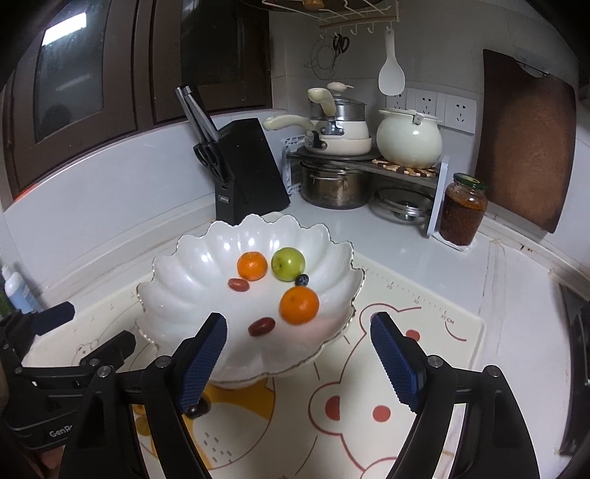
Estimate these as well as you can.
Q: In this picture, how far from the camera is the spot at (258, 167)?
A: 44.7cm
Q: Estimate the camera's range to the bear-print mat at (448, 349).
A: 22.6cm
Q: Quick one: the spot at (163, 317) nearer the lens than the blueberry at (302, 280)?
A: Yes
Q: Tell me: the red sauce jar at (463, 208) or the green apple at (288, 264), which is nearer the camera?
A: The green apple
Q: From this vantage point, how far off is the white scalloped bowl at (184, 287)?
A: 30.8cm
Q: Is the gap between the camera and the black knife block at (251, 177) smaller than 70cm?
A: Yes
